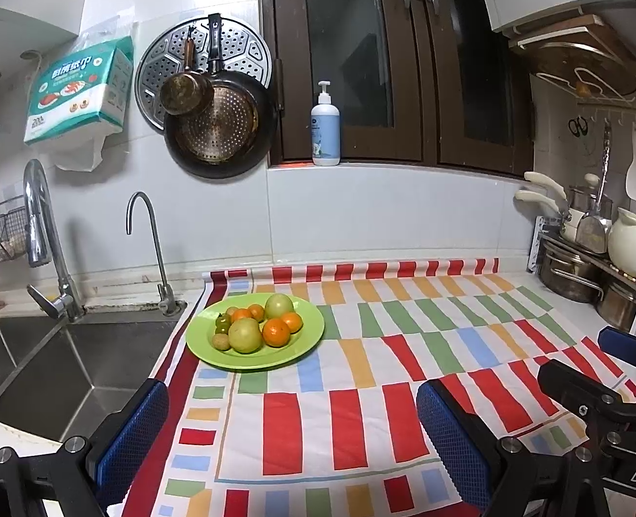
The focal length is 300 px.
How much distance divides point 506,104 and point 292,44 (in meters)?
0.595

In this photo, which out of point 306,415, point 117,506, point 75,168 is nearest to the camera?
point 117,506

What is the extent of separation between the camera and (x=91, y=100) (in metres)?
0.386

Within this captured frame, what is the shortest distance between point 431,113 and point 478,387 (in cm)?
62.1

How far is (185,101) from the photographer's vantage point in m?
0.436

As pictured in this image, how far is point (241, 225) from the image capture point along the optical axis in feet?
2.057

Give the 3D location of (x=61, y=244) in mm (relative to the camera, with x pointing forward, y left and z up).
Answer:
(571, 658, 61)

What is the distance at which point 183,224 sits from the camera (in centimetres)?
60.9

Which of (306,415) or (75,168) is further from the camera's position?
(75,168)

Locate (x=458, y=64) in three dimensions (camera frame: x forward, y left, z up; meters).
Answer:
(0.608, -0.376, 0.521)

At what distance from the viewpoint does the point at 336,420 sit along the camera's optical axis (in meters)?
0.298

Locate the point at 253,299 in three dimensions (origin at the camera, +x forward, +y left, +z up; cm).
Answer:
(55.0, 12.1, -7.6)

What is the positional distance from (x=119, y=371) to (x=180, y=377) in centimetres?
35.7

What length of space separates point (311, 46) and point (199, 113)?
0.320 m

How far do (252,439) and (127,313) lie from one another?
462mm

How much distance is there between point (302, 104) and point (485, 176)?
0.478 m

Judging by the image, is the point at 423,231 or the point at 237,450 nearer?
the point at 237,450

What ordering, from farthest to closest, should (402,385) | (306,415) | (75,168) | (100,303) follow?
(100,303) → (75,168) → (402,385) → (306,415)

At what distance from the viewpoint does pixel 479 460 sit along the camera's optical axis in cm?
5.9

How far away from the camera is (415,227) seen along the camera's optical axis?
671 mm

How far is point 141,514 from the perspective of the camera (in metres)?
0.161

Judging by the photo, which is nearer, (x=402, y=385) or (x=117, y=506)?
(x=117, y=506)

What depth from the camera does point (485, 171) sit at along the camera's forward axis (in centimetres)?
71.0
